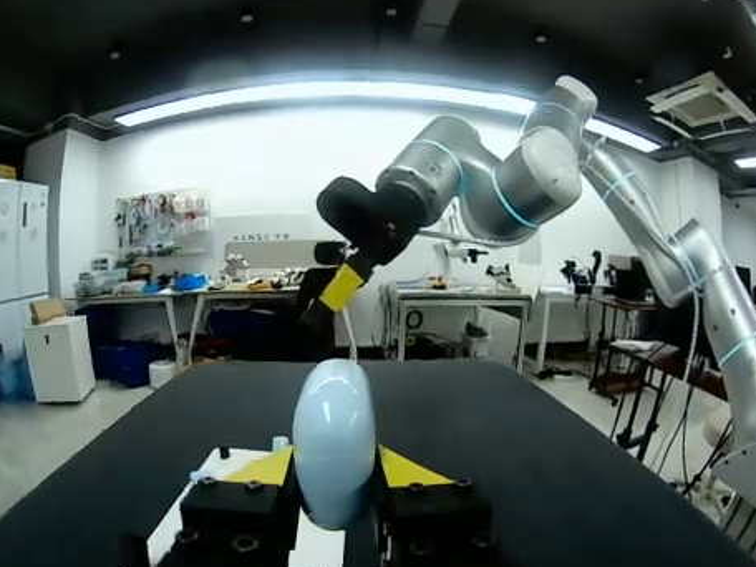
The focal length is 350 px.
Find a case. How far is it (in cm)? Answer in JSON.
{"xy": [332, 440], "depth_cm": 9.1}
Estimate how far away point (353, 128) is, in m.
2.96
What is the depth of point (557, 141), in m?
0.34
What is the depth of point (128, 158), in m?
3.04
